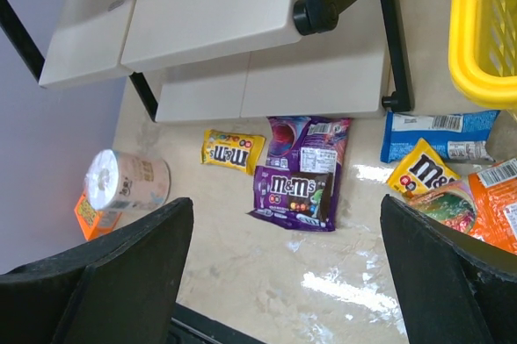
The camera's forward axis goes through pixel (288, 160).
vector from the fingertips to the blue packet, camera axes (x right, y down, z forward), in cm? (18.0, -4.2, 21.1)
